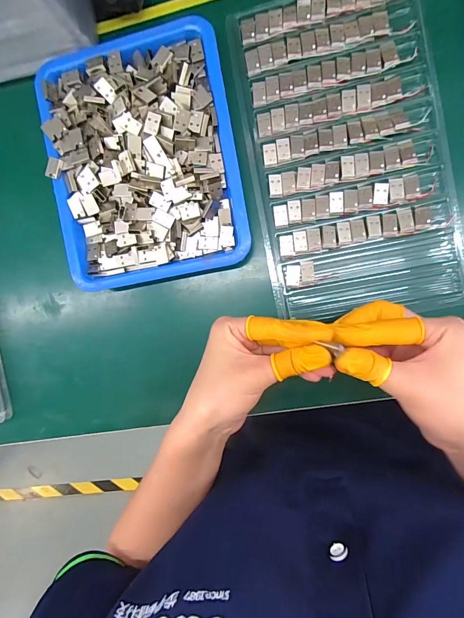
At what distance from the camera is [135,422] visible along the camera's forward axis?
0.337 metres

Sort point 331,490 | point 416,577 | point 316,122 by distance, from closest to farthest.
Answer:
point 416,577, point 331,490, point 316,122

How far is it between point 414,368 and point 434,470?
10.2cm

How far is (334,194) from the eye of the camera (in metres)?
0.293

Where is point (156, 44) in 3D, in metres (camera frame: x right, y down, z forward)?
(-0.067, -0.235, 0.291)

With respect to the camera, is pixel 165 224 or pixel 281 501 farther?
pixel 165 224

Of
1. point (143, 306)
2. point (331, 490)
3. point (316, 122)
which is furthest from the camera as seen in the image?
point (143, 306)

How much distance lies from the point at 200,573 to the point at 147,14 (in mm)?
459

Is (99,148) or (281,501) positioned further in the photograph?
(99,148)

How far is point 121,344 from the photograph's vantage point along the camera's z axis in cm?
34.0

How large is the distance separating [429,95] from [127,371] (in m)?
0.372

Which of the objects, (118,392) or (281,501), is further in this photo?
(118,392)

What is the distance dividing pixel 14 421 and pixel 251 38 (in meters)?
0.454

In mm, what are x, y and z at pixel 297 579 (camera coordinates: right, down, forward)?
(35, 147, 178)

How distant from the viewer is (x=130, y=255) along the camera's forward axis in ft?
1.024

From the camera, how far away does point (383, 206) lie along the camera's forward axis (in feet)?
0.940

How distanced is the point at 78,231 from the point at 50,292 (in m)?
0.077

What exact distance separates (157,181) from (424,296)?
0.261 meters

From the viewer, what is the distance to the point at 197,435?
24.0 centimetres

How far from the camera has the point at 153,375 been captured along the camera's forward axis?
1.103 ft

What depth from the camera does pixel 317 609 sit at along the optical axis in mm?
163

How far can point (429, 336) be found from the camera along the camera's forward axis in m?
0.211

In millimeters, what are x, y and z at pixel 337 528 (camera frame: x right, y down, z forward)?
(64, 133, 199)
